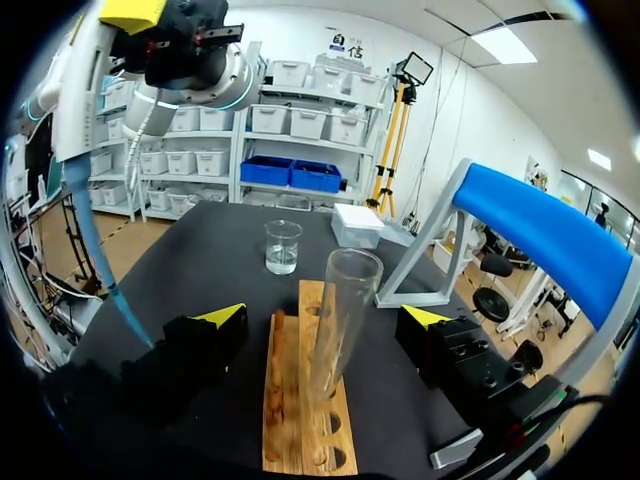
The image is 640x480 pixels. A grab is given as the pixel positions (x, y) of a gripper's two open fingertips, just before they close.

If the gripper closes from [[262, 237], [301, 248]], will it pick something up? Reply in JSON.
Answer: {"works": true}

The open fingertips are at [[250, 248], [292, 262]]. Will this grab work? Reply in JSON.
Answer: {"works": false, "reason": "slips"}

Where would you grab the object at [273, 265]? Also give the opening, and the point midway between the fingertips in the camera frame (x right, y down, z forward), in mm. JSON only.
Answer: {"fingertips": [[258, 241], [305, 245]], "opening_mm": 86, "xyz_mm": [-76, 17, 375]}

